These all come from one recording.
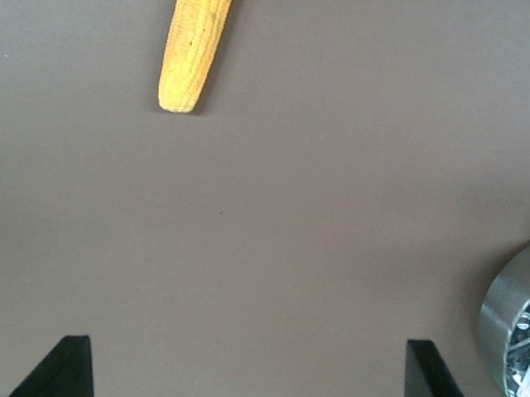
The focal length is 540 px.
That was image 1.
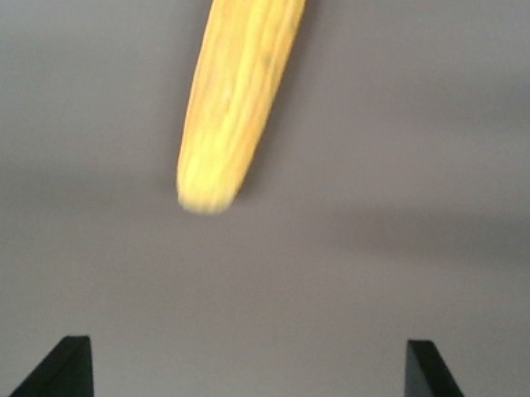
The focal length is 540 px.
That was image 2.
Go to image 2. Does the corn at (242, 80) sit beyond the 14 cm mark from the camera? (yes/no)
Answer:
yes
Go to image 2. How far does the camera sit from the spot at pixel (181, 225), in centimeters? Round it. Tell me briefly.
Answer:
It's about 38 cm away.
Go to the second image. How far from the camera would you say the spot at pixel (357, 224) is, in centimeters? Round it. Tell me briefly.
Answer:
Looks like 36 cm.
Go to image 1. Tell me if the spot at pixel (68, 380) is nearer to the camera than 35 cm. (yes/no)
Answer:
yes
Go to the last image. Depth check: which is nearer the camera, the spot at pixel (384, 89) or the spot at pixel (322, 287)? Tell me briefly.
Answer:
Looks like the spot at pixel (384, 89).
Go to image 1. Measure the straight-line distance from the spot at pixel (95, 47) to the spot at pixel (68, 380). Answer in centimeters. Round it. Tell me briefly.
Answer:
Just about 49 cm.
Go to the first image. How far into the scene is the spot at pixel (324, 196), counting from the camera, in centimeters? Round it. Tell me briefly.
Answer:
The camera is 59 cm from the spot at pixel (324, 196).
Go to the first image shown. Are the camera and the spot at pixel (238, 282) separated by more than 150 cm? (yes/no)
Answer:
no
